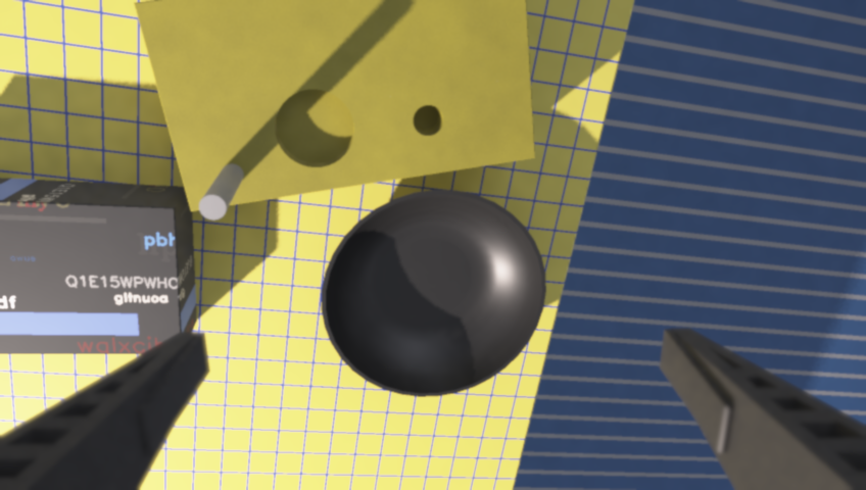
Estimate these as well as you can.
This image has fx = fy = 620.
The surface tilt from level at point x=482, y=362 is 59 degrees.
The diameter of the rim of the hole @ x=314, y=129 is 0.045 meters.
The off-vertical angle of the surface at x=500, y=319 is 45 degrees.
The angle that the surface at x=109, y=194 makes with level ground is 90 degrees.
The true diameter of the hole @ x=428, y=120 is 0.018 meters.
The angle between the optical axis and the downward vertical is 22 degrees.
